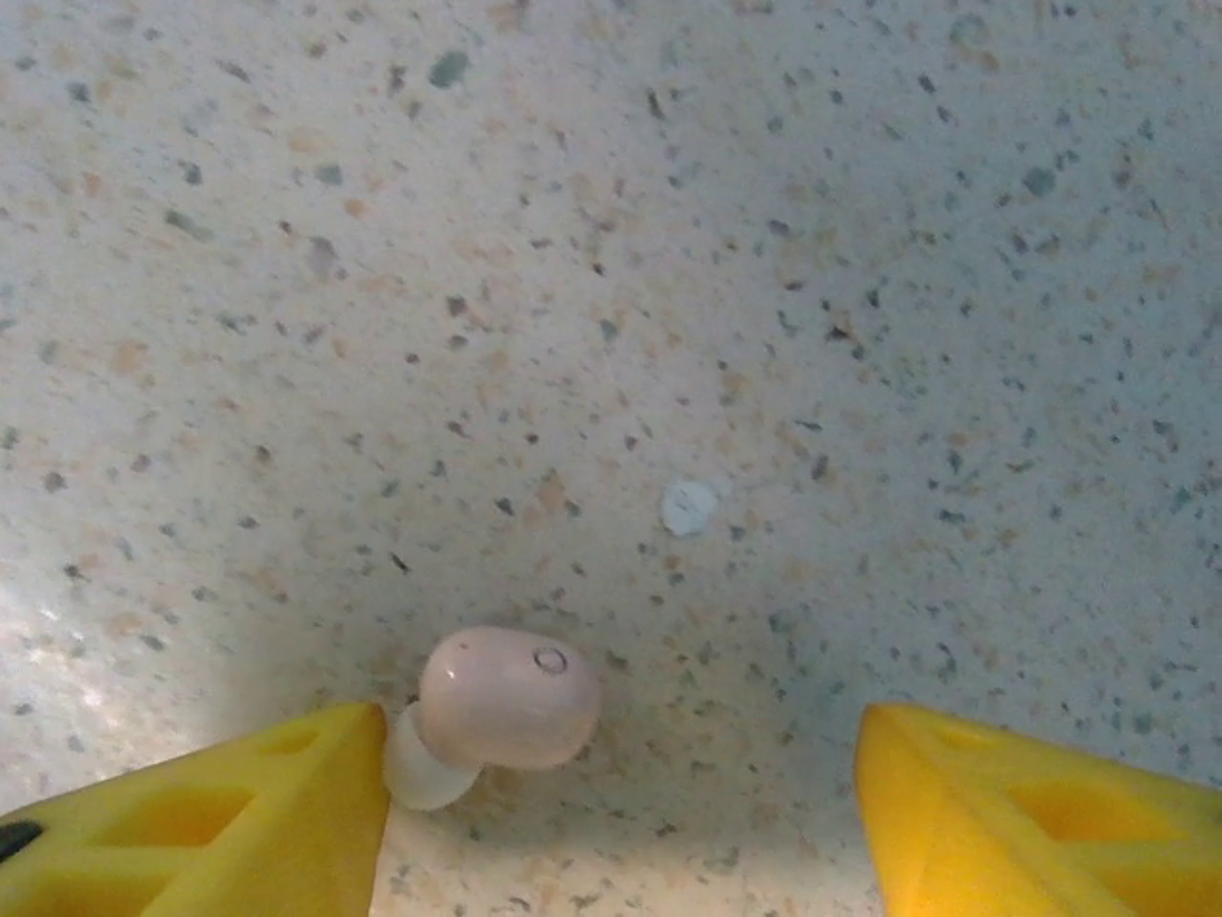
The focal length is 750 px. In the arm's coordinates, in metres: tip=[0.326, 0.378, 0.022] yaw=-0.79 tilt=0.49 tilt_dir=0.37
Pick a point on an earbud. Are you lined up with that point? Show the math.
Earbud: pixel (506, 703)
Where the gripper would land: (611, 721)
Offset right in the image ≈ -0.015 m
Offset up in the image ≈ 0.008 m
Image right, in the arm's axes = (cos(yaw), sin(yaw)) = (cos(-0.79), sin(-0.79)) = (0.704, -0.710)
Image up, in the arm's axes = (-sin(yaw), cos(yaw)) = (0.710, 0.704)
Move = offset right · image right + offset up · image up = -0.015 · (0.704, -0.710) + 0.008 · (0.710, 0.704) = (-0.005, 0.016) m
Goal = tip + move = (0.326, 0.378) + (-0.005, 0.016) = (0.321, 0.394) m
Distance to move = √((-0.005)² + 0.016²) = 0.017 m
Lined up (within 0.02 m)? 0.017 < 0.02, so yes
